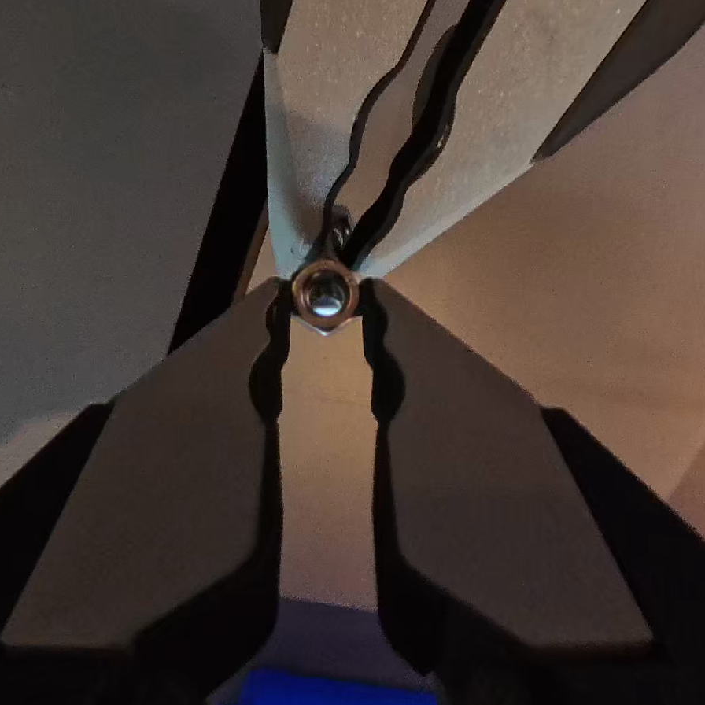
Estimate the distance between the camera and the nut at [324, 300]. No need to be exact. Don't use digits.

Fifteen centimetres

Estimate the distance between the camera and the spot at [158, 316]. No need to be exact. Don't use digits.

Twenty-three centimetres

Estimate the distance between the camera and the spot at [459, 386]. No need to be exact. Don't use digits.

Ten centimetres

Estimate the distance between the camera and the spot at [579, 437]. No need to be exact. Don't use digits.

Nine centimetres

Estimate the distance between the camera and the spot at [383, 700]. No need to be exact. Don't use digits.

Thirty-one centimetres

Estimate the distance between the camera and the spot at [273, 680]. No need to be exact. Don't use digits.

Twenty-nine centimetres

